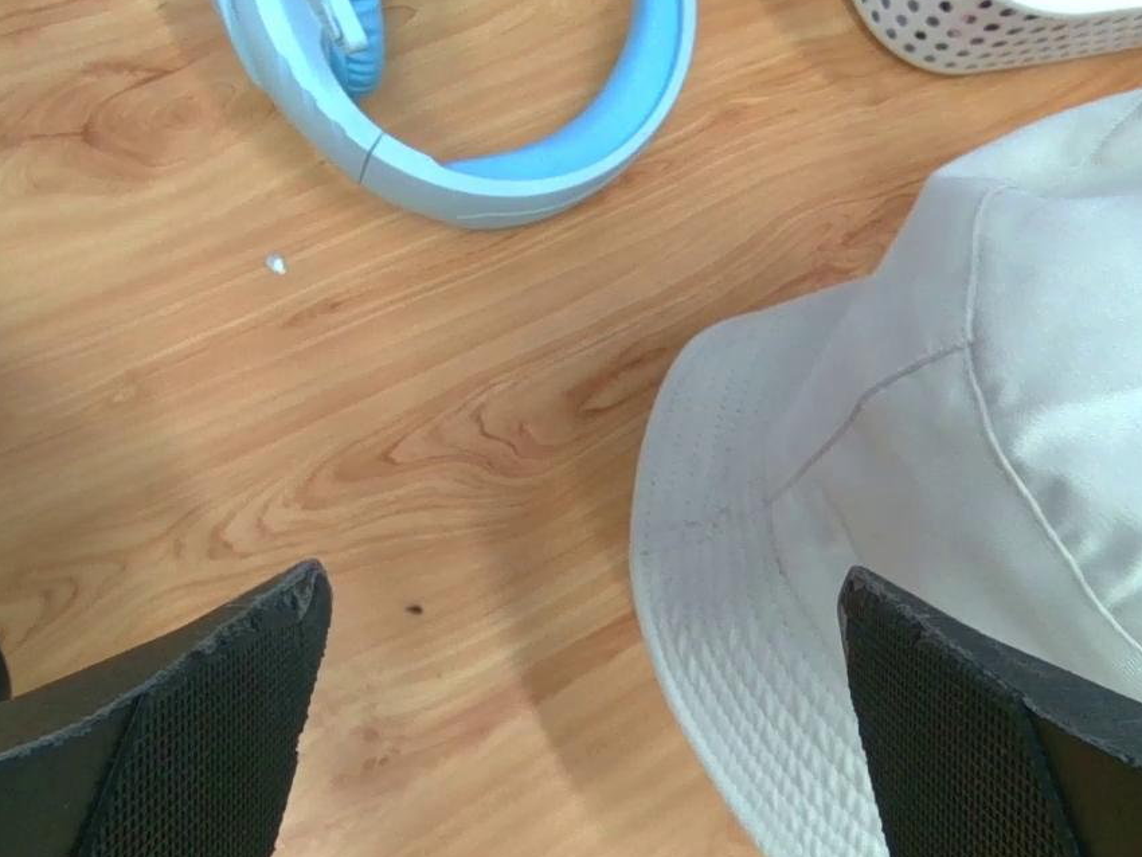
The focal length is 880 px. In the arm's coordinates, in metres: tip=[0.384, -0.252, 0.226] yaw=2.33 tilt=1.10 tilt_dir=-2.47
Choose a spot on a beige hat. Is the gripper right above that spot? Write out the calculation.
Beige hat: at (1086, 421)
Spot straight below the gripper: (492, 630)
Offset right in the image ≈ 0.088 m
Offset up in the image ≈ 0.030 m
Image right, in the arm's axes = (cos(yaw), sin(yaw)) = (cos(2.33), sin(2.33)) = (-0.688, 0.725)
Image up, in the arm's axes = (-sin(yaw), cos(yaw)) = (-0.725, -0.688)
Move = offset right · image right + offset up · image up = 0.088 · (-0.688, 0.725) + 0.030 · (-0.725, -0.688) = (-0.082, 0.043) m
Target = tip + move = (0.384, -0.252) + (-0.082, 0.043) = (0.302, -0.209) m
Distance to move = √((-0.082)² + 0.043²) = 0.093 m
Lined up (within 0.02 m)? 0.093 ≥ 0.02, so no
